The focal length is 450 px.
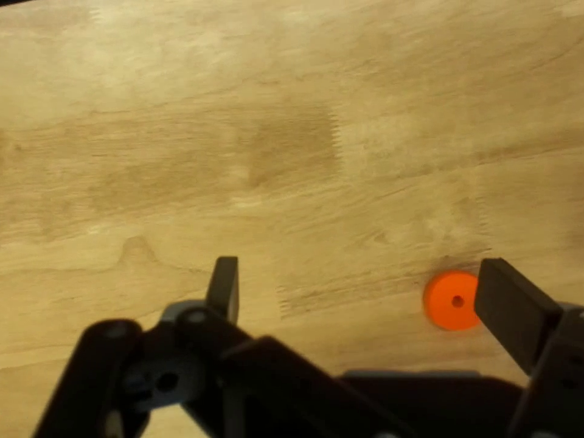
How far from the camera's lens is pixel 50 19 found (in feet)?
0.88

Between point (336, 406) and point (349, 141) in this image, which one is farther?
point (349, 141)

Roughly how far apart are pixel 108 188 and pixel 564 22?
0.29 metres

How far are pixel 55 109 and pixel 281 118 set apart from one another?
142 millimetres

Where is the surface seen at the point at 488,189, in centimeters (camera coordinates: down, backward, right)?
(-1.8, -28.0, 12.1)

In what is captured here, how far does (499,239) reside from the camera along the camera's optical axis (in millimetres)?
283

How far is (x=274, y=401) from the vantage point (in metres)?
0.08

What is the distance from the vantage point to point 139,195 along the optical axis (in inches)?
10.93

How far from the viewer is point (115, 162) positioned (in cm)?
27.6

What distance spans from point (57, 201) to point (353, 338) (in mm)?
208

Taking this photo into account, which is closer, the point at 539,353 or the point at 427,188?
the point at 539,353

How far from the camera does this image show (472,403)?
0.09 m

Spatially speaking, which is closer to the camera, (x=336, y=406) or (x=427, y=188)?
(x=336, y=406)

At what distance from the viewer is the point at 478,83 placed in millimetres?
274

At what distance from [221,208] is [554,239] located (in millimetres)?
208

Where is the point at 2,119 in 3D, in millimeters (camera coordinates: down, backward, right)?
(-63, -274, -182)

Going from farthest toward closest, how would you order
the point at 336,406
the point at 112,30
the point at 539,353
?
the point at 112,30
the point at 539,353
the point at 336,406

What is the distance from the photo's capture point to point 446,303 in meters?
0.28

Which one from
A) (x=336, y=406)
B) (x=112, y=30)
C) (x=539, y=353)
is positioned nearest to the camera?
(x=336, y=406)

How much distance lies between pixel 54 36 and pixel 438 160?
0.25 metres

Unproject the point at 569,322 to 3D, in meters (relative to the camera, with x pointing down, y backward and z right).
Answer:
(0.026, -0.115, 0.069)

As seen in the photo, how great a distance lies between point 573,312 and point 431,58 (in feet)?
0.64

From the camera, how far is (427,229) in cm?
28.2
